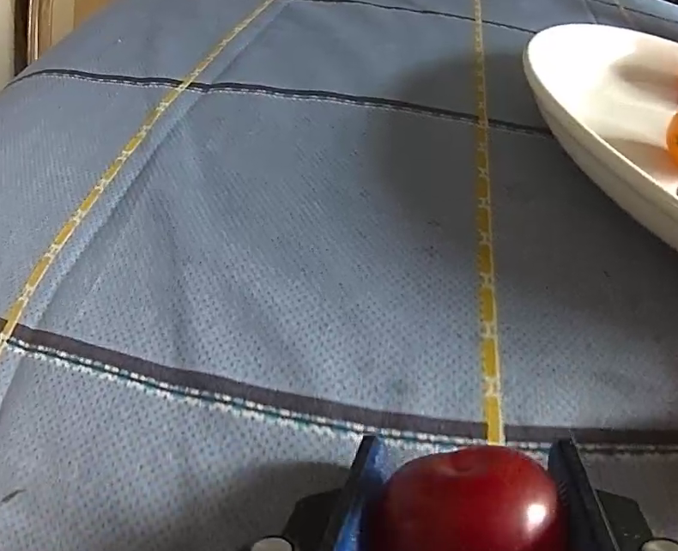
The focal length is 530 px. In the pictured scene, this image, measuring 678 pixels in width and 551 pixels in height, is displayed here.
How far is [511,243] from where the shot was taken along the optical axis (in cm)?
18.3

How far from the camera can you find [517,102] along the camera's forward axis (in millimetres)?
261

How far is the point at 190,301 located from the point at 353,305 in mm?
52

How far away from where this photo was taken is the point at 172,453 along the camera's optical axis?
0.128m

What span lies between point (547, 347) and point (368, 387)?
5.7 cm

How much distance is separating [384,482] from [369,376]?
0.041 meters

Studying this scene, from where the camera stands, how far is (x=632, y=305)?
163 millimetres

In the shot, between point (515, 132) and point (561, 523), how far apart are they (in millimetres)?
197

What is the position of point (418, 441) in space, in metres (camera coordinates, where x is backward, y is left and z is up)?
(-0.131, -0.020, -0.043)

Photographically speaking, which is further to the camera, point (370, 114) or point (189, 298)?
point (370, 114)

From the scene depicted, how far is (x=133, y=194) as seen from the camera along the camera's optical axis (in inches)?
7.94

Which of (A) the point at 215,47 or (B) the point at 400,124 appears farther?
(A) the point at 215,47

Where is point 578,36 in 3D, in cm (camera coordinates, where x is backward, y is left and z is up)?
(-26.3, -13.0, 14.4)

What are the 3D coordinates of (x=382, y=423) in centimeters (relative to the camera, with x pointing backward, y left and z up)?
(-13.5, -1.1, -3.9)

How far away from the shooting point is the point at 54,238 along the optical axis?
18.4cm

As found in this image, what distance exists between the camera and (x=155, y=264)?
0.175 m

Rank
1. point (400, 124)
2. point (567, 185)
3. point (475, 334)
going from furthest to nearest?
point (400, 124) > point (567, 185) > point (475, 334)

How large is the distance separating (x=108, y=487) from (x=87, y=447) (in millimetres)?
14

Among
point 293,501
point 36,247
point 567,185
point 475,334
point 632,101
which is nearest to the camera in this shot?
point 293,501

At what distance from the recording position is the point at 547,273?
17.3 cm

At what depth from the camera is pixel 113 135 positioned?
232mm

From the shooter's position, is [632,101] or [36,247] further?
[632,101]

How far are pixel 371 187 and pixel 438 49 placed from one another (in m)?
0.156
